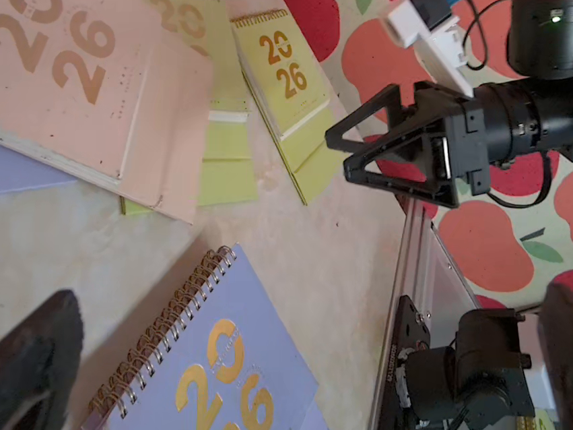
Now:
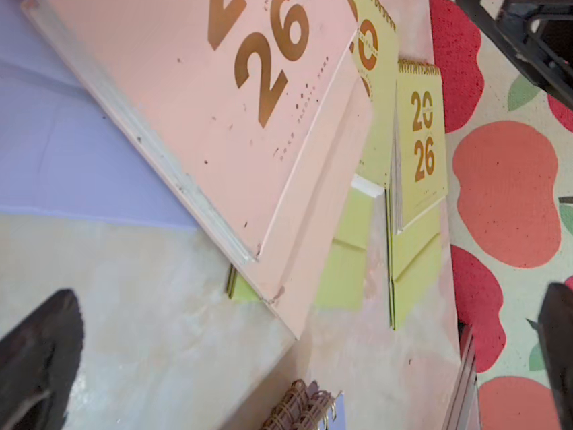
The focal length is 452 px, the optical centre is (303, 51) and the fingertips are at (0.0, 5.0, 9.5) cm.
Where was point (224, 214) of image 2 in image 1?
[80, 160]
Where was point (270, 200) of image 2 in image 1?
[118, 143]
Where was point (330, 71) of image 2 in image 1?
[146, 52]
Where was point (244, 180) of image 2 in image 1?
[90, 138]
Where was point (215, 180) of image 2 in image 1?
[65, 144]
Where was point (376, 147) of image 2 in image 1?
[227, 87]
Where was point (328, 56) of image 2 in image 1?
[140, 43]
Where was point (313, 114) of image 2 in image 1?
[139, 83]
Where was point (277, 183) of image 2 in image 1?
[121, 132]
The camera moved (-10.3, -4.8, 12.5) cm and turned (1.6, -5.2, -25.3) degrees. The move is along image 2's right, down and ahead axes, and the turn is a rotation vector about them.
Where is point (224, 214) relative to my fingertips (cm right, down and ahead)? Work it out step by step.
Same point in image 1: (80, 160)
Lens distortion: small
With the camera's turn undone = (80, 160) rotated by (-1.6, 5.2, 25.3) degrees = (101, 75)
Shift in y = 75 - 214 = -139 px
Pixels from centre = 75 - 51 = 24 px
Depth = (focal length × move down - pixels from centre × move ahead) / shift = (452 × (-4.8) - 24 × 12.5) / (-139) = (-2169.6 - 300) / (-139) = -2469.6 / (-139) = 17.8 cm
Right of the camera ≈ -3.1 cm
Down from the camera ≈ 6.0 cm
From the fingertips = (right, down, depth) - fingertips = (-3.1, 6.0, 17.8) - (0.0, 5.0, 9.5) = (-3.1, 1.0, 8.3) cm
Between the fingers? no
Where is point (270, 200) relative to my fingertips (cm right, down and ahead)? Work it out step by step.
Same point in image 1: (118, 143)
Lens distortion: small
With the camera's turn undone = (118, 143) rotated by (-1.6, 5.2, 25.3) degrees = (139, 76)
Shift in x = 139 - 270 = -131 px
Pixels from centre = 139 - 303 = -164 px
Depth = (focal length × move right - pixels from centre × move ahead) / shift = (452 × (-10.3) - (-164) × 12.5) / (-131) = (-4655.6 - (-2050)) / (-131) = -2605.6 / (-131) = 19.9 cm
Right of the camera ≈ -1.5 cm
Down from the camera ≈ 6.1 cm
From the fingertips = (right, down, depth) - fingertips = (-1.5, 6.1, 19.9) - (0.0, 5.0, 9.5) = (-1.5, 1.1, 10.4) cm
Between the fingers? no
